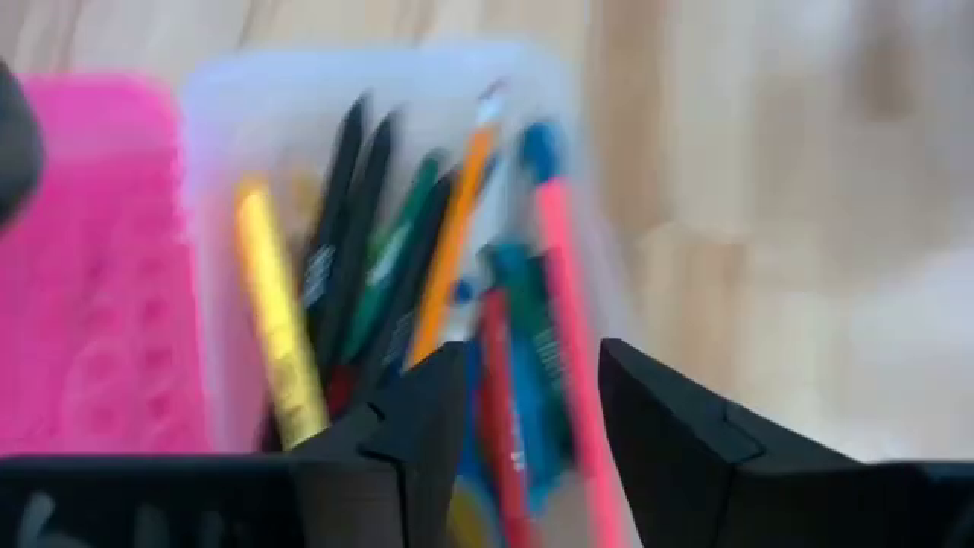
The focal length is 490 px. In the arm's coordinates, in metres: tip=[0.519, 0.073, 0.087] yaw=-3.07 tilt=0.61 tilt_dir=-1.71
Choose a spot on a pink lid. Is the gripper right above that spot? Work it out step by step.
Pink lid: at (92, 276)
Going straight down, the gripper lands at: (492, 379)
Offset right in the image ≈ -0.141 m
Offset up in the image ≈ 0.035 m
Image right, in the arm's axes = (cos(yaw), sin(yaw)) = (cos(-3.07), sin(-3.07)) = (-0.997, -0.072)
Image up, in the arm's axes = (-sin(yaw), cos(yaw)) = (0.072, -0.997)
Move = offset right × image right + offset up × image up = -0.141 × (-0.997, -0.072) + 0.035 × (0.072, -0.997) = (0.143, -0.025) m
Goal = tip + move = (0.519, 0.073) + (0.143, -0.025) = (0.662, 0.048) m
Distance to move = √(0.143² + (-0.025)²) = 0.145 m
Lined up (within 0.02 m)? 0.145 ≥ 0.02, so no
